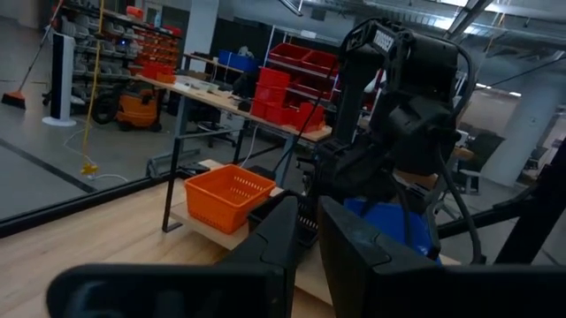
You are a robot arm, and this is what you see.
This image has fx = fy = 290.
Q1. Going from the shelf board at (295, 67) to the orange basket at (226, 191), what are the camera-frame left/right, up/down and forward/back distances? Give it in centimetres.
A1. left: 25.8 cm, down: 124.7 cm and back: 300.3 cm

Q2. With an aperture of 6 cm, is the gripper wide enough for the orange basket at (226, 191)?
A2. no

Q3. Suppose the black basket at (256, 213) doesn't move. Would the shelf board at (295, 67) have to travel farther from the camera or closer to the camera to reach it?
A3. closer

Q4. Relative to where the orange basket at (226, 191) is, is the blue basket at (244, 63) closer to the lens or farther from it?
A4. farther

